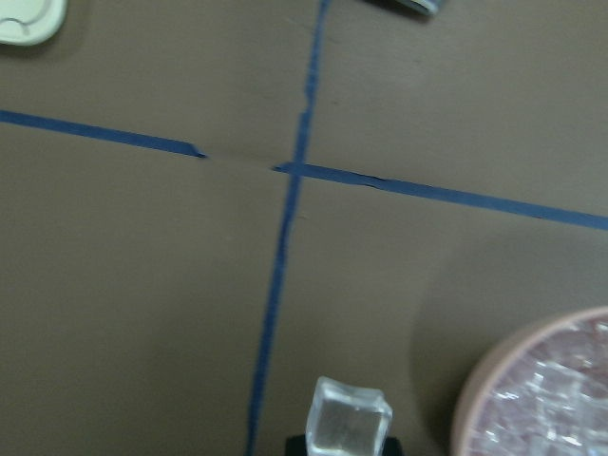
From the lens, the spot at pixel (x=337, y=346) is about 34.4 cm away.
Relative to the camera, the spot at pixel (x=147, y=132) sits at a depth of 35.8 cm.
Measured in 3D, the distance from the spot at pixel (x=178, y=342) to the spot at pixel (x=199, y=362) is 2.3 cm.
